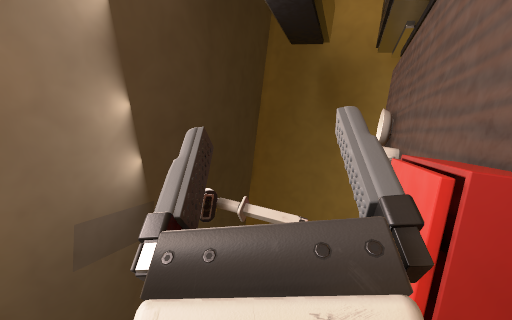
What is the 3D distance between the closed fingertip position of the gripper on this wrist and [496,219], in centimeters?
23.2

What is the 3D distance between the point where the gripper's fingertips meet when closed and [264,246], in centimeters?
7.5

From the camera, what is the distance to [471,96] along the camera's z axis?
1.508 ft

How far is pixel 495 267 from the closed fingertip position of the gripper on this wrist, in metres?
0.251

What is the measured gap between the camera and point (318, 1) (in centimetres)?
225.1

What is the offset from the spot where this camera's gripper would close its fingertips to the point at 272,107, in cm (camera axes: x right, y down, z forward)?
(37.1, -118.7, 530.2)

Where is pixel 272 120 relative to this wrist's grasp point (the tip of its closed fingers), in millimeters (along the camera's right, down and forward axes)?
(372, -893, 5324)

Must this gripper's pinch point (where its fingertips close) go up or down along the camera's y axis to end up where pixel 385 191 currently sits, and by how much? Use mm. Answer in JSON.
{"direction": "down", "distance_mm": 28}

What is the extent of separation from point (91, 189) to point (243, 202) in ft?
6.631

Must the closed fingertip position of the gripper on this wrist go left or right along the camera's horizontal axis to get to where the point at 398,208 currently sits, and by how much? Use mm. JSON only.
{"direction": "right", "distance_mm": 38}

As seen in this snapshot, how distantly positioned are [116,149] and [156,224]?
254.5 cm

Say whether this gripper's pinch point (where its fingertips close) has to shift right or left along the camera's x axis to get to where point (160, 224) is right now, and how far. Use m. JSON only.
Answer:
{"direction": "left", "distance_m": 0.043}

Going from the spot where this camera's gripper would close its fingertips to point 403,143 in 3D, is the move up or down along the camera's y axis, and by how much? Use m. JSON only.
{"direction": "up", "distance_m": 0.050}

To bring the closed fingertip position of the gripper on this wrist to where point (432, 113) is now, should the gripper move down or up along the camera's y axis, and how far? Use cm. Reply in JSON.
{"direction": "up", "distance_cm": 11.5}

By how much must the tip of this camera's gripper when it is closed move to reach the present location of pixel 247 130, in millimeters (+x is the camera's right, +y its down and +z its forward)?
(-190, -617, 4957)

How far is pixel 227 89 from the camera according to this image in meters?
4.028

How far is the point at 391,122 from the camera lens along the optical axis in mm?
1259

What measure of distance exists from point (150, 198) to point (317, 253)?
9.932 feet

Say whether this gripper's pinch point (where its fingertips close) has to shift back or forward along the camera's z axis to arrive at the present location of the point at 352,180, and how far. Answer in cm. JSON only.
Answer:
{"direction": "back", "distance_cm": 2.7}

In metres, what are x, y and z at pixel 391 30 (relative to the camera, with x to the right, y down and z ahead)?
(1.354, -1.294, 2.366)
